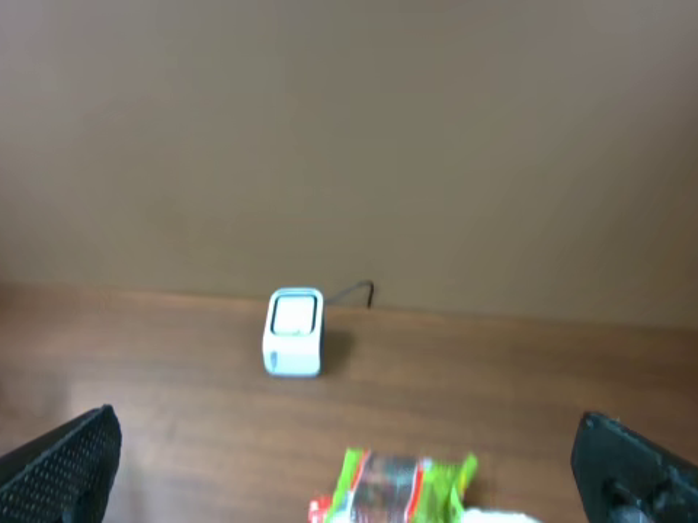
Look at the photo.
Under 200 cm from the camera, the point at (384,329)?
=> Yep
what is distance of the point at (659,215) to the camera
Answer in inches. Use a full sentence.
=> The range from the camera to the point at (659,215) is 27.3 in.
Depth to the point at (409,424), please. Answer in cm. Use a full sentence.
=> From the viewpoint of this photo, the point at (409,424) is 65.7 cm away.
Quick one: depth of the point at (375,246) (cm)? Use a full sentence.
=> The range from the camera to the point at (375,246) is 81.4 cm.
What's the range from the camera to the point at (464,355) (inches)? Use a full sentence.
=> The depth of the point at (464,355) is 30.2 in.
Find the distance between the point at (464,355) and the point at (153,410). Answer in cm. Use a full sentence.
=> The 3D distance between the point at (464,355) and the point at (153,410) comes to 49.1 cm.
